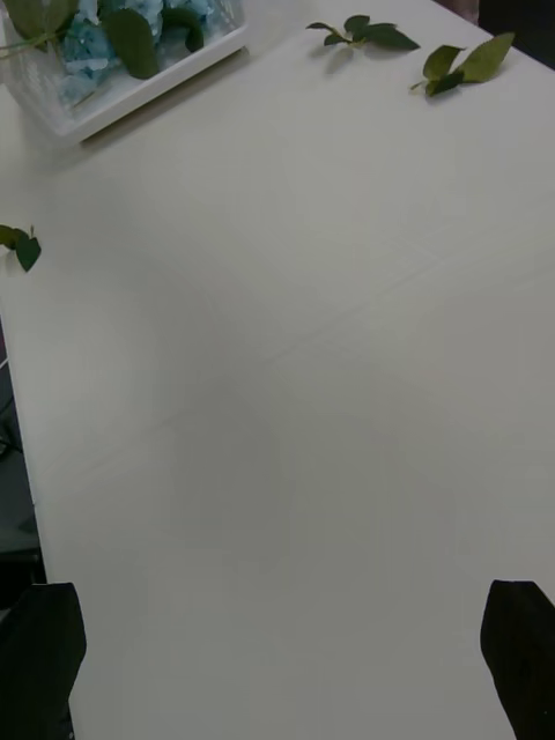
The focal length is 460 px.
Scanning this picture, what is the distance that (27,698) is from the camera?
0.078 m

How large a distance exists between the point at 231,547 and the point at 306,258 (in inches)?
11.88

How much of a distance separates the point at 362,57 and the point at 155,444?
57.4cm

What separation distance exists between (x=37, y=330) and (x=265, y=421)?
1.117 feet

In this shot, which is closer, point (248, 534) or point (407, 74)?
point (248, 534)

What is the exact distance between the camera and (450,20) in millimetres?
587

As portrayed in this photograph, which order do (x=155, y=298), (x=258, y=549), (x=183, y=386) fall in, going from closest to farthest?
1. (x=258, y=549)
2. (x=183, y=386)
3. (x=155, y=298)

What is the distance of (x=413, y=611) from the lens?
0.330 metres

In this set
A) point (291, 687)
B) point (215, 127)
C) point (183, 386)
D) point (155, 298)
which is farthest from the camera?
point (215, 127)

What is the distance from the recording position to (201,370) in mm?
473

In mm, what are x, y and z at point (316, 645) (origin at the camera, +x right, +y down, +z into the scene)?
(34, 206, 339)

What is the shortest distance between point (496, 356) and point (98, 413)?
39.7 centimetres

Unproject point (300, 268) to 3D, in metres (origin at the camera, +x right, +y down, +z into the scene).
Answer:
(0.031, -0.111, 0.490)

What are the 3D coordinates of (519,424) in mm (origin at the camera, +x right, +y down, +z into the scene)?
(198, 43, 361)

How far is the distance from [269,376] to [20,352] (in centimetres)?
33.7

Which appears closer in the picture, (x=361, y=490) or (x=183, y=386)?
(x=361, y=490)

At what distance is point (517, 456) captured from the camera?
35.2cm

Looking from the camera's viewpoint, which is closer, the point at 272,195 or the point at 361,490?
the point at 361,490

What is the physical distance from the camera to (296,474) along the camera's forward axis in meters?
0.398

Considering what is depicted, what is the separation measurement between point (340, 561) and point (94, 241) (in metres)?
0.508

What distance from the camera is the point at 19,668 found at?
0.077 metres

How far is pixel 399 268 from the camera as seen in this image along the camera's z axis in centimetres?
45.3

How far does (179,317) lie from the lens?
1.679 feet
